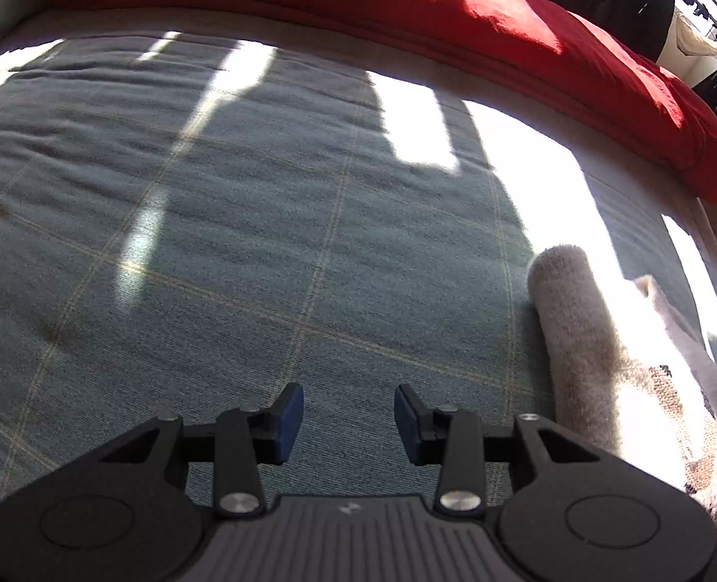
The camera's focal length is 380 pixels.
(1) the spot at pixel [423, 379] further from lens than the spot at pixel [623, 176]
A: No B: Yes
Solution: A: No
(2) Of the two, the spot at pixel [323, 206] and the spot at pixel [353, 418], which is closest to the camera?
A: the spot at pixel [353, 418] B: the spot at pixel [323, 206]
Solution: A: the spot at pixel [353, 418]
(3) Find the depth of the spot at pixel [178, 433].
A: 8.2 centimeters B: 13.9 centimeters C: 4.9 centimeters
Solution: A: 8.2 centimeters
